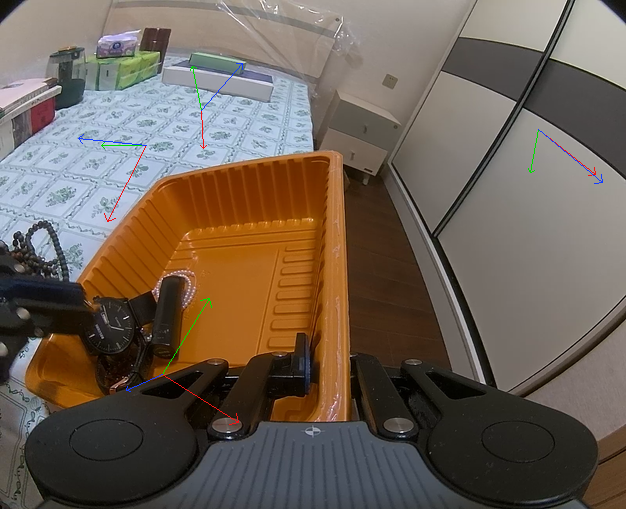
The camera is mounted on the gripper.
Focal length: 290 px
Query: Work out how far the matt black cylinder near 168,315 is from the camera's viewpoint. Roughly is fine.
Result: Close to 0.19 m.
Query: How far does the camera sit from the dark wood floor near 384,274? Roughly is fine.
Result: Estimated at 1.29 m.
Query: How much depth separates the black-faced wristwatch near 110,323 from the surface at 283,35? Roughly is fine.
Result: 1.14 m behind.
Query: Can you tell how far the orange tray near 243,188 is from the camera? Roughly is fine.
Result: Around 0.29 m.
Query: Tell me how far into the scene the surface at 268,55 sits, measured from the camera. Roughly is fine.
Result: It's 1.38 m away.
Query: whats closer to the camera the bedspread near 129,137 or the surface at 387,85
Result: I'd say the bedspread near 129,137.
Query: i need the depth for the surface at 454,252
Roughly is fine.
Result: Estimated at 1.22 m.
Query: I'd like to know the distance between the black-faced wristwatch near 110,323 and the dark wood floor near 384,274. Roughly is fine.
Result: I'd say 1.21 m.
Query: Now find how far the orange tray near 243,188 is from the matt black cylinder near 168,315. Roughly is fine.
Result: My estimate is 0.16 m.
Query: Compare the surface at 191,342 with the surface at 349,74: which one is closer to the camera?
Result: The surface at 191,342, by the look of it.
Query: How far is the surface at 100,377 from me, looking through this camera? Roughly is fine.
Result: It's roughly 0.15 m from the lens.
